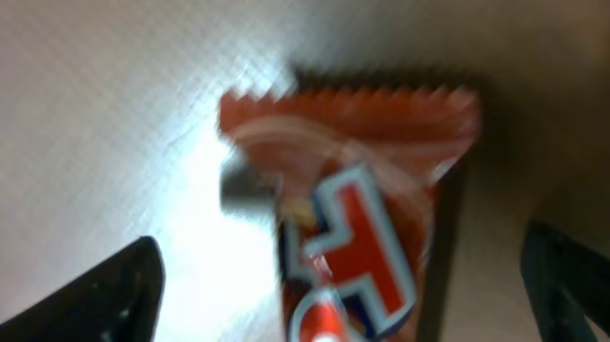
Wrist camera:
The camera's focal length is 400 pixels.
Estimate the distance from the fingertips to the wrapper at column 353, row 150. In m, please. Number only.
0.030

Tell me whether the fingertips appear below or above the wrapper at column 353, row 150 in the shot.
below

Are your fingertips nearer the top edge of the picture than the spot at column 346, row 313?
yes

